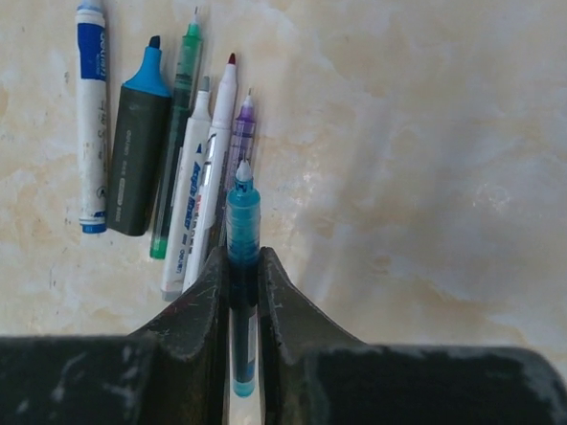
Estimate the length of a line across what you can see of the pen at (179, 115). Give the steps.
Actual size: about 12.1 cm
Opposite edges: (154, 257), (197, 14)
Size in pixels = sqrt((197 - 154)^2 + (257 - 14)^2) = 247 px
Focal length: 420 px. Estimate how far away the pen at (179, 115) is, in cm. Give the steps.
Depth = focal length * actual size / size in pixels = 420 * 12.1 / 247 = 20.6 cm
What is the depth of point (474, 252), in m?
0.163
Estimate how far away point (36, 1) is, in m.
0.236
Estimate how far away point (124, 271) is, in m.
0.232
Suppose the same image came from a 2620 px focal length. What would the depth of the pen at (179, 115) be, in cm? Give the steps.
Depth = focal length * actual size / size in pixels = 2620 * 12.1 / 247 = 128.3 cm
